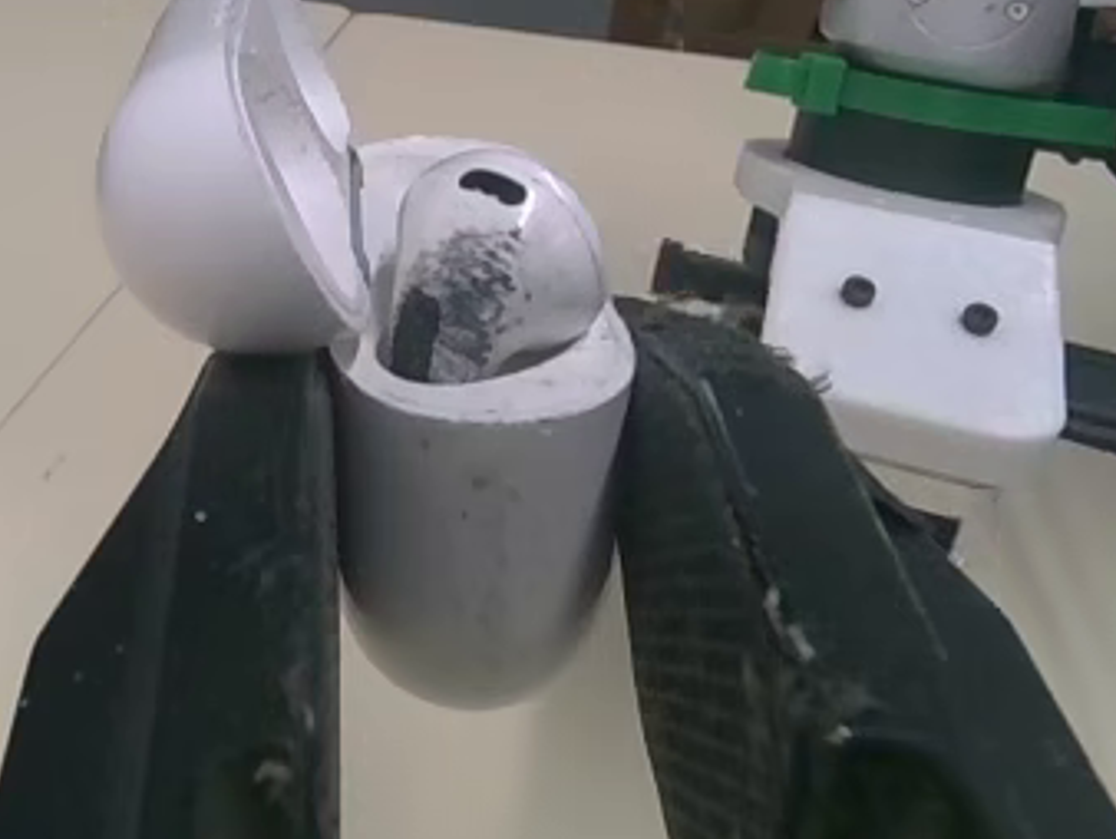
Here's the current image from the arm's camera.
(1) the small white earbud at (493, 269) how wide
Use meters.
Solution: 0.014
